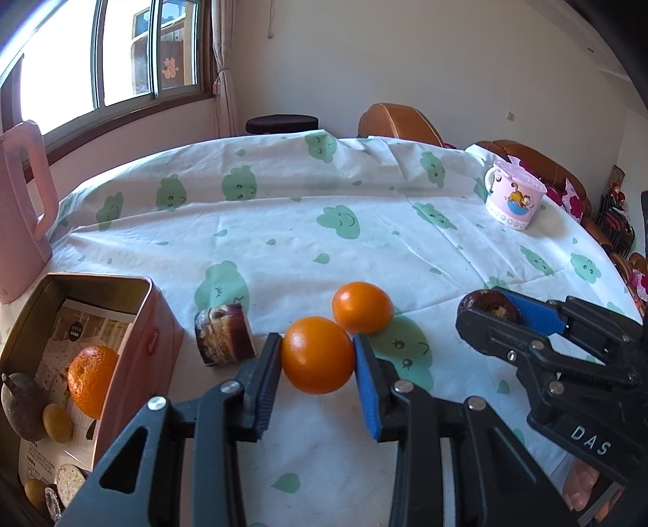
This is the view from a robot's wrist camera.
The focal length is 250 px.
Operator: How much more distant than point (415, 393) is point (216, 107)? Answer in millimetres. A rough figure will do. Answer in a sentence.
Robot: My estimate is 1573 mm.
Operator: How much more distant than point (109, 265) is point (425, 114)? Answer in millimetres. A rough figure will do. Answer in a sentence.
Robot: My estimate is 1658 mm.
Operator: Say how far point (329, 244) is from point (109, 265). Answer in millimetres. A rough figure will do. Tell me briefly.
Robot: Roughly 227 mm.
